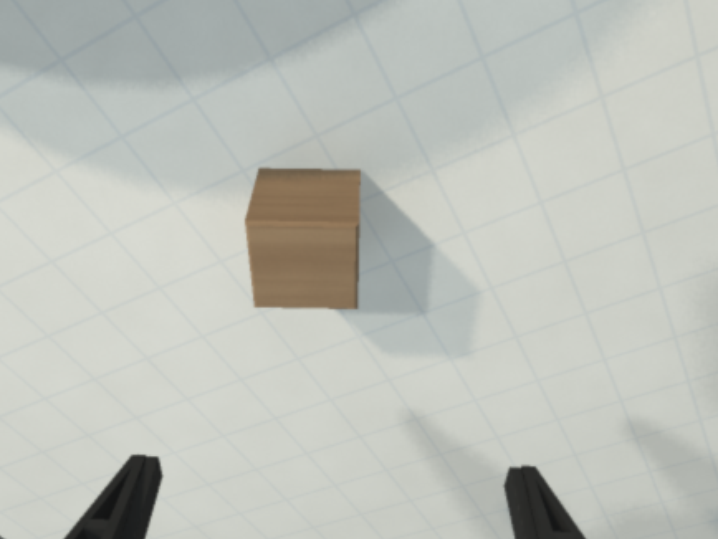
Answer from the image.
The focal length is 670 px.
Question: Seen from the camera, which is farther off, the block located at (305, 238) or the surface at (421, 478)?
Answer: the surface at (421, 478)

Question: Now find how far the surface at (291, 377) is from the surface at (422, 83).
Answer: approx. 0.097m

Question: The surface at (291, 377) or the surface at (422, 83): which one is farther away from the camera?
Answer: the surface at (291, 377)

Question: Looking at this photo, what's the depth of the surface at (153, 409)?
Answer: approx. 0.208m

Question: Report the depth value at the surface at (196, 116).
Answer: approx. 0.148m

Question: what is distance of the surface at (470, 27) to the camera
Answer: approx. 0.135m

